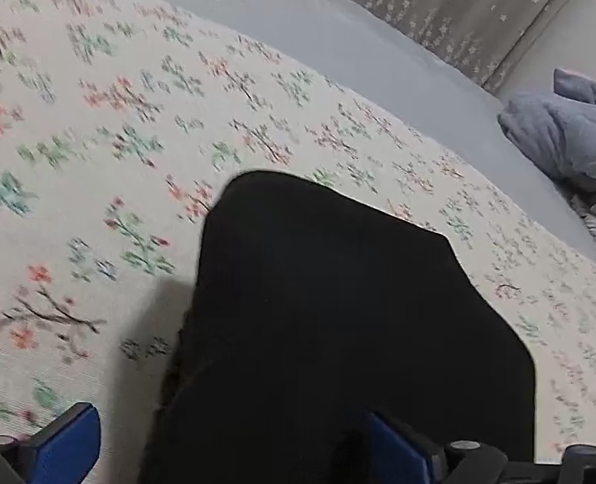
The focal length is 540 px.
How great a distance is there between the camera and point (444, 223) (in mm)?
533

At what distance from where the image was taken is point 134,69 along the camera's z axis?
1.270 feet

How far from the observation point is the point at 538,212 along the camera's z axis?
83.5 centimetres

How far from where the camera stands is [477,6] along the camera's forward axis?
2.210 metres

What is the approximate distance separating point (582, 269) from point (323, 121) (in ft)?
1.635

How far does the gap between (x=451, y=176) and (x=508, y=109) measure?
678mm

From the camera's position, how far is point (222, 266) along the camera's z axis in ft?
0.525

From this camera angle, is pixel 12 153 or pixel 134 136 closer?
pixel 12 153

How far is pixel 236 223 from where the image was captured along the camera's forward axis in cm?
17.4

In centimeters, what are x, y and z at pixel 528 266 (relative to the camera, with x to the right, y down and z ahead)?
(27.9, 2.5, 61.0)

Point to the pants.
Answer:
(324,376)

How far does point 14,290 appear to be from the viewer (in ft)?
0.643

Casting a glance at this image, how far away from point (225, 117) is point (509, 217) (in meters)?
0.444

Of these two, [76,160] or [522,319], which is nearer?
[76,160]

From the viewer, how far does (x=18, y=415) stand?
162 mm

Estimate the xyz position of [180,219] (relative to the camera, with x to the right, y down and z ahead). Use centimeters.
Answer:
(-6.5, -1.3, 29.4)

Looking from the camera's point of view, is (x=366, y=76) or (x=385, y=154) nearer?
(x=385, y=154)

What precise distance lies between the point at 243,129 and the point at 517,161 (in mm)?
785
